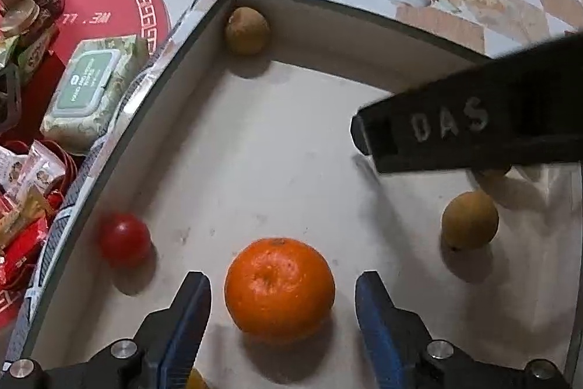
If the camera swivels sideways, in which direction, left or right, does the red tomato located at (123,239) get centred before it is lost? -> Left
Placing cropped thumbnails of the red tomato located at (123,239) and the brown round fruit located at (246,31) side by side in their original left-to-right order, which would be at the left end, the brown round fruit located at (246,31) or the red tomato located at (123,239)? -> The red tomato
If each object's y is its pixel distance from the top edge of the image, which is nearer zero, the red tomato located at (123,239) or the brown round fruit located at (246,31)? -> The brown round fruit
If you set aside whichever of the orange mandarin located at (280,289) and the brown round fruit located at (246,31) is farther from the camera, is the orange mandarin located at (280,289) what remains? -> Yes
